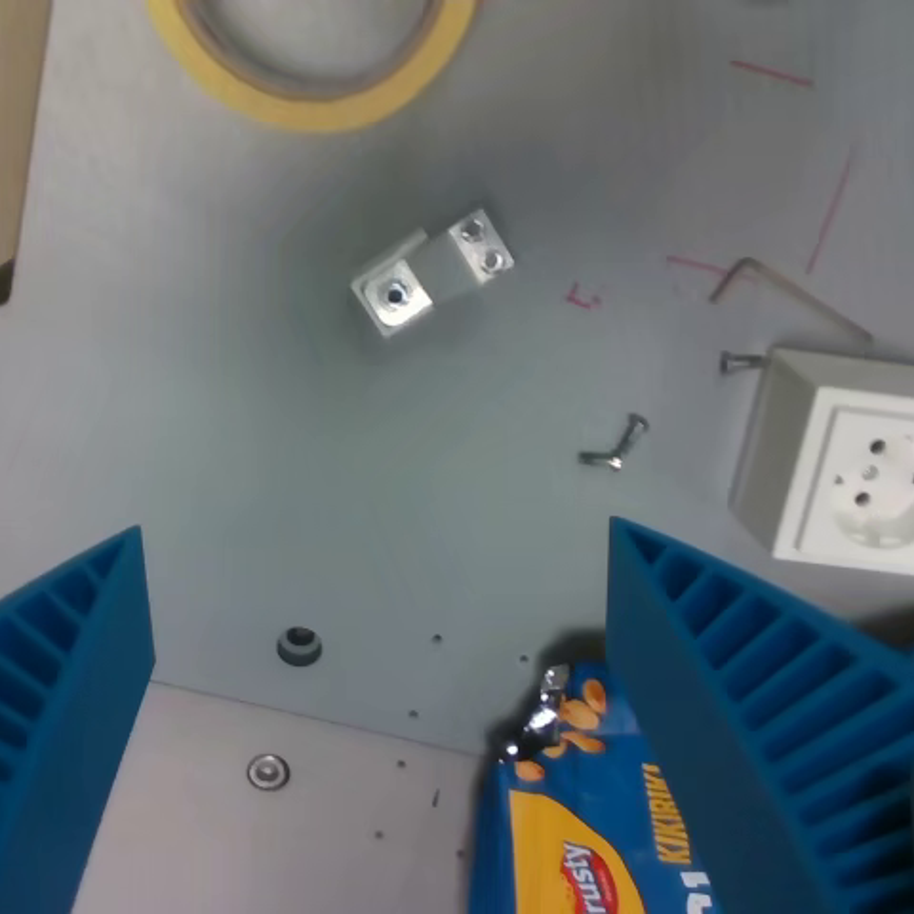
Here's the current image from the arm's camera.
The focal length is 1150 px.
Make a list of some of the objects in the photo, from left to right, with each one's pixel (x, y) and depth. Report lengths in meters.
1. yellow tape roll: [214, 71], 0.344 m
2. metal screw: [267, 772], 0.488 m
3. silver metal bracket: [398, 288], 0.390 m
4. metal screw: [494, 261], 0.380 m
5. blue snack bag: [591, 823], 0.455 m
6. metal screw: [636, 427], 0.432 m
7. metal screw: [730, 362], 0.423 m

